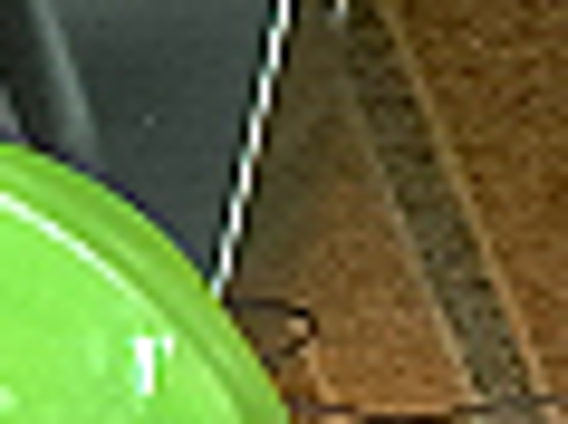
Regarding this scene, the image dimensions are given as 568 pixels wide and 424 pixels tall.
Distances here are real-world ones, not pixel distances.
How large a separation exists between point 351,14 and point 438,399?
0.353 m

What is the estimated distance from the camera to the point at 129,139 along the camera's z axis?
46.4 cm

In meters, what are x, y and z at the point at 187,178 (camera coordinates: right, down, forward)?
(-0.052, -0.018, 0.466)

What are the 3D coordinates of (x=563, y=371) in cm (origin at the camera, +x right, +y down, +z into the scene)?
(22.9, 13.3, 80.2)

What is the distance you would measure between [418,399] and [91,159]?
1.556 ft

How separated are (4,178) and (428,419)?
0.757m

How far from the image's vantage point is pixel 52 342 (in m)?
0.150

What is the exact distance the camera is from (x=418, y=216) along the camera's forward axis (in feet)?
2.537

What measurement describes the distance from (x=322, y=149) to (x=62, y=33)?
339 millimetres

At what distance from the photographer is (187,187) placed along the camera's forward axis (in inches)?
18.36

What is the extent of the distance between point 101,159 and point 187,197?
0.051m

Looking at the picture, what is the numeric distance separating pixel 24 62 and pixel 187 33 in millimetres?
98

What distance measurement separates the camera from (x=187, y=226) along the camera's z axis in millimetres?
461

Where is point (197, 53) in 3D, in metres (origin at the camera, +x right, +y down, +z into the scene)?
(-0.046, -0.085, 0.461)

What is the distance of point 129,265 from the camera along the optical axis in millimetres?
128

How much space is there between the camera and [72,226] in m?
0.125

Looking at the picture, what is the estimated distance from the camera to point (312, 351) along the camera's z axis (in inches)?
33.37

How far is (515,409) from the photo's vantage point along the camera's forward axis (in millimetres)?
820

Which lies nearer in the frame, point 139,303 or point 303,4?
point 139,303
